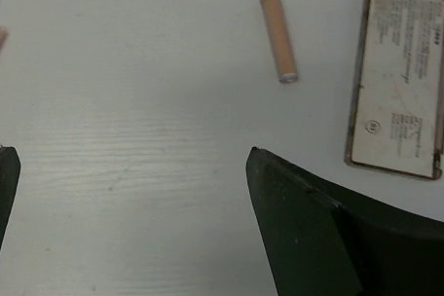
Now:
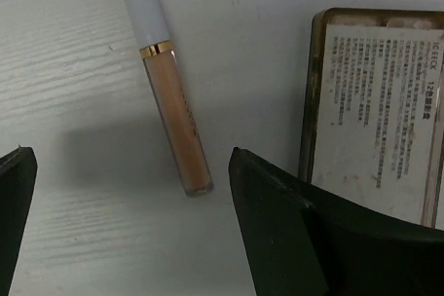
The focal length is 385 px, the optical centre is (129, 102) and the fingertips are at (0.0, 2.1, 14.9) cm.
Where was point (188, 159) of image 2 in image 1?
[283, 57]
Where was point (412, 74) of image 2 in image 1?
[426, 18]
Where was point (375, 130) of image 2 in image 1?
[403, 47]
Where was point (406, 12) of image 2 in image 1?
out of view
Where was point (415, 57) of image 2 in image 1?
[427, 9]
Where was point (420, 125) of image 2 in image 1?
[432, 47]
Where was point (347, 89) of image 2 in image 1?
[384, 24]
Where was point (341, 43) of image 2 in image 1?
out of view
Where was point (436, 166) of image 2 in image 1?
out of view
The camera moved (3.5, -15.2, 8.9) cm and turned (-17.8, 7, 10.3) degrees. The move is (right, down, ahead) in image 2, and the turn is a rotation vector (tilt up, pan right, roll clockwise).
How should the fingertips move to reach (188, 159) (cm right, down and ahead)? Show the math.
Same point in image 1: (283, 57)
Lens distortion: small
With the camera's turn undone = (283, 57) rotated by (17.8, -7, -10.3) degrees = (221, -93)
Shift in y = -93 - 159 = -252 px
Pixels from centre = -93 - 102 = -195 px
Depth = (focal length * move down - pixels from centre * move ahead) / shift = (385 * (-15.2) - (-195) * 8.9) / (-252) = (-5852 - (-1735.5)) / (-252) = -4116.5 / (-252) = 16.3 cm
Right of the camera = (x - centre x) * depth / focal length = (188 - 129) * 16.3 / 385 = 2.5 cm
Down from the camera = (y - centre y) * depth / focal length = (159 - 102) * 16.3 / 385 = 2.4 cm
Offset = (right, down, depth) - fingertips = (2.5, 2.4, 16.3) - (0.0, 2.1, 14.9) = (2.5, 0.3, 1.4) cm
Would closing now pinch that exact spot? maybe
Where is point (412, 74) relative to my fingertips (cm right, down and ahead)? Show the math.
Same point in image 1: (426, 18)
Lens distortion: small
With the camera's turn undone = (426, 18) rotated by (17.8, -7, -10.3) degrees = (362, -161)
Shift in y = -161 - 74 = -235 px
Pixels from centre = -161 - 102 = -263 px
Depth = (focal length * move down - pixels from centre * move ahead) / shift = (385 * (-15.2) - (-263) * 8.9) / (-235) = (-5852 - (-2340.7)) / (-235) = -3511.3 / (-235) = 14.9 cm
Right of the camera = (x - centre x) * depth / focal length = (412 - 129) * 14.9 / 385 = 11.0 cm
Down from the camera = (y - centre y) * depth / focal length = (74 - 102) * 14.9 / 385 = -1.1 cm
Offset = (right, down, depth) - fingertips = (11.0, -1.1, 14.9) - (0.0, 2.1, 14.9) = (11.0, -3.2, 0.0) cm
Would closing now pinch that exact spot? no
